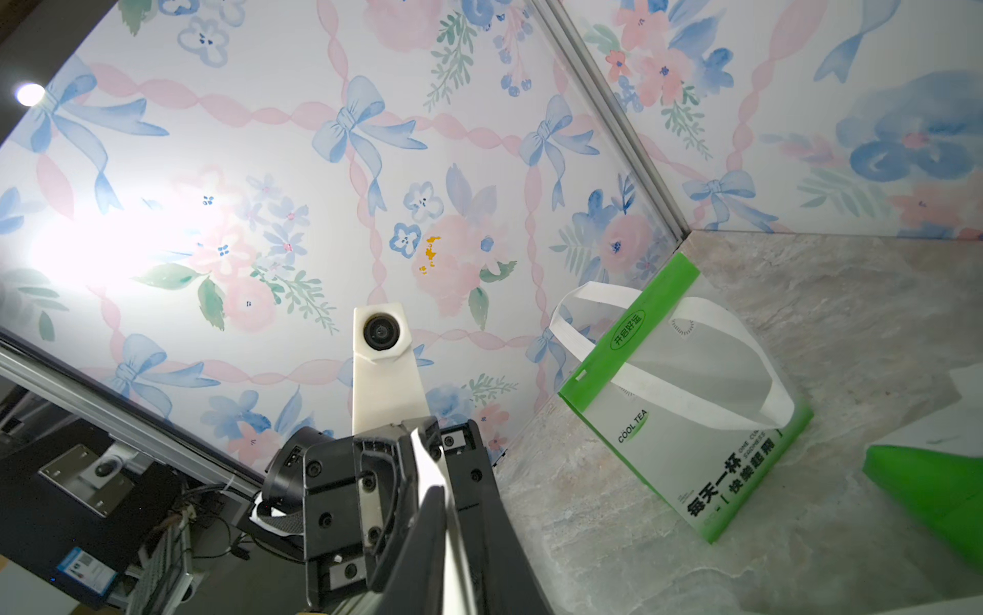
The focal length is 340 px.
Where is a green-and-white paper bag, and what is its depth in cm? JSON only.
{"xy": [677, 387], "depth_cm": 36.7}
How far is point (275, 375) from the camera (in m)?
0.643
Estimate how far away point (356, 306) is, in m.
0.653
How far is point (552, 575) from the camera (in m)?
0.532
